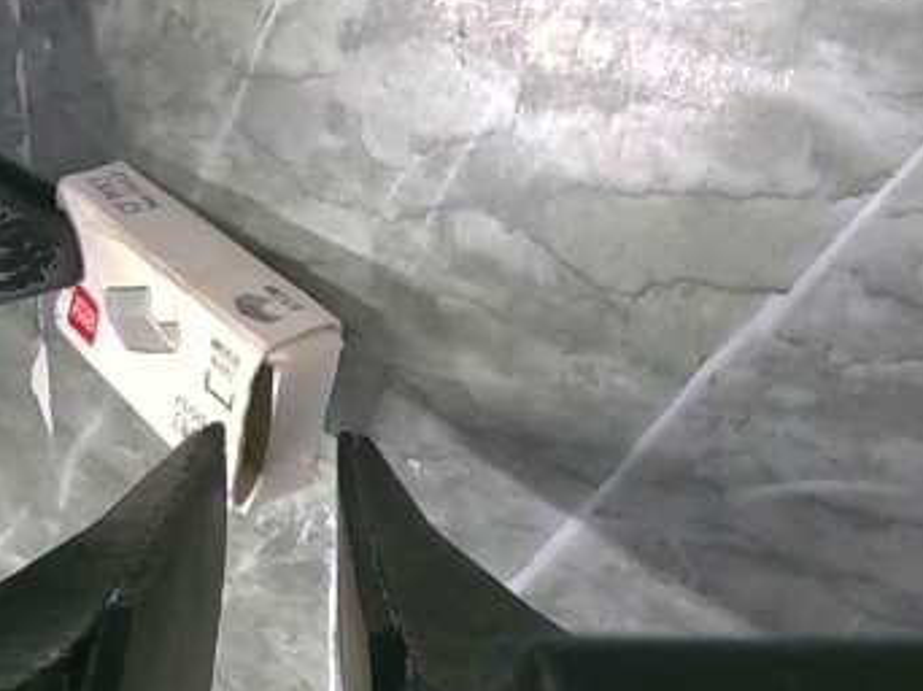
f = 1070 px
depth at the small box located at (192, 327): 6 inches
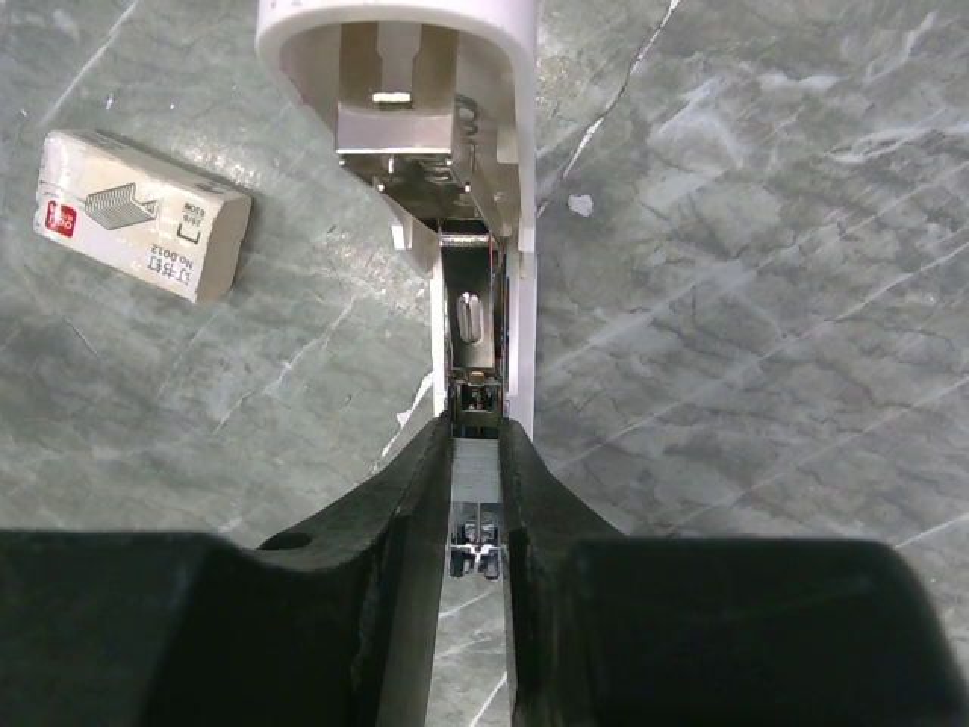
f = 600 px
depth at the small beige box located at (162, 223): 7 inches
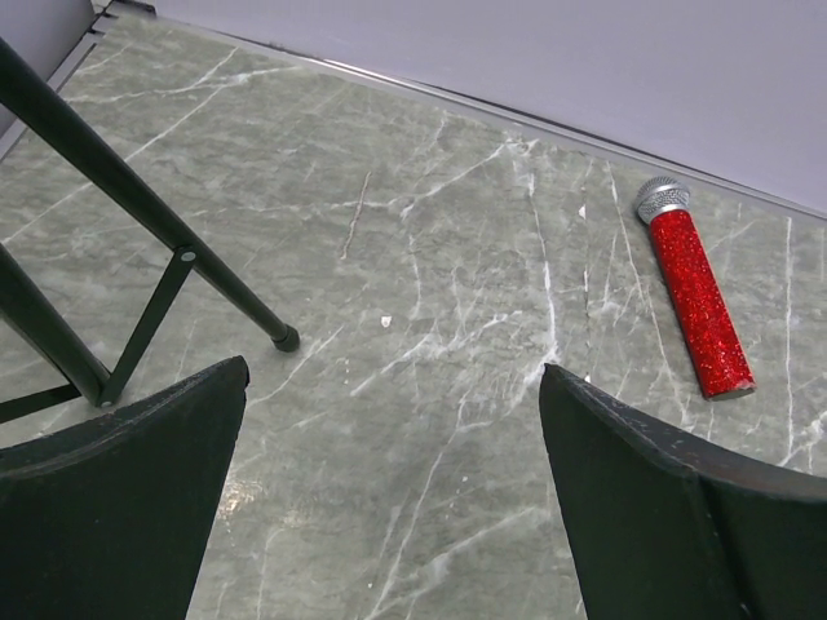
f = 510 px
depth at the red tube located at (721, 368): 17 inches
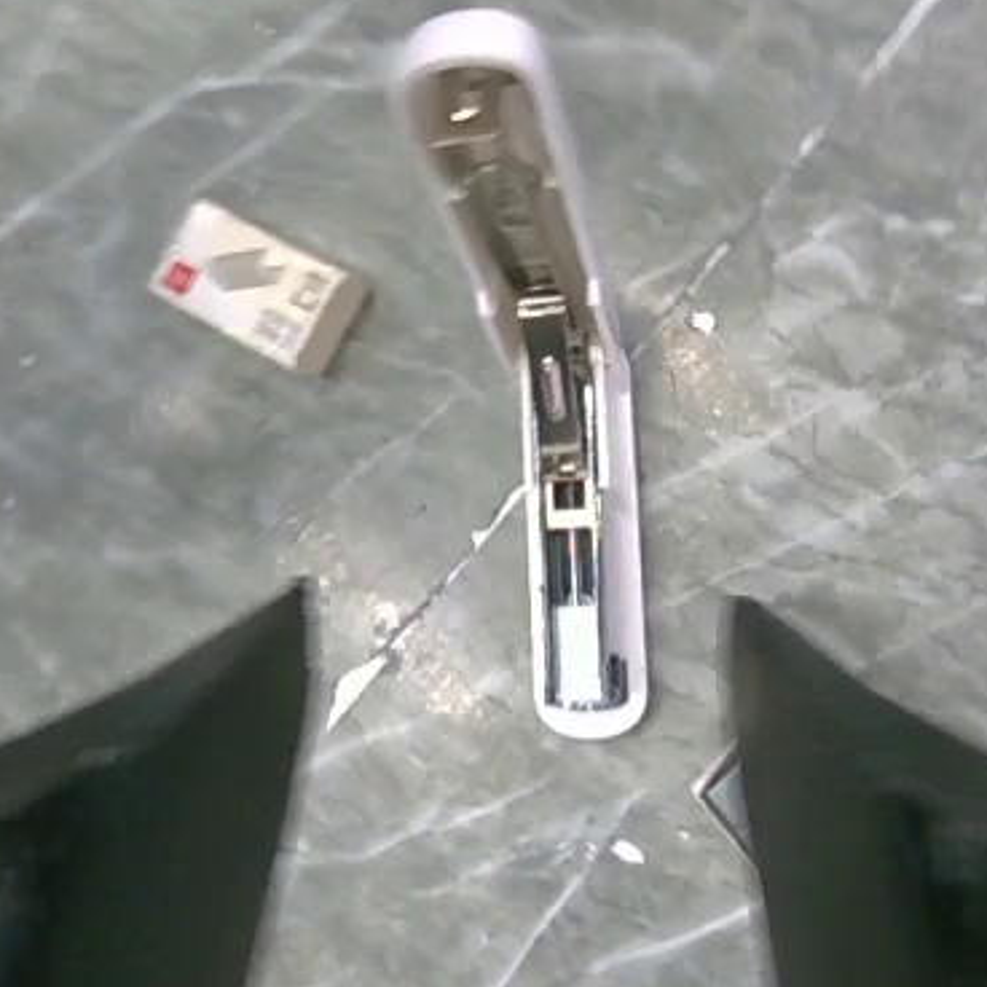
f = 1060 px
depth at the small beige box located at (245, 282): 12 inches
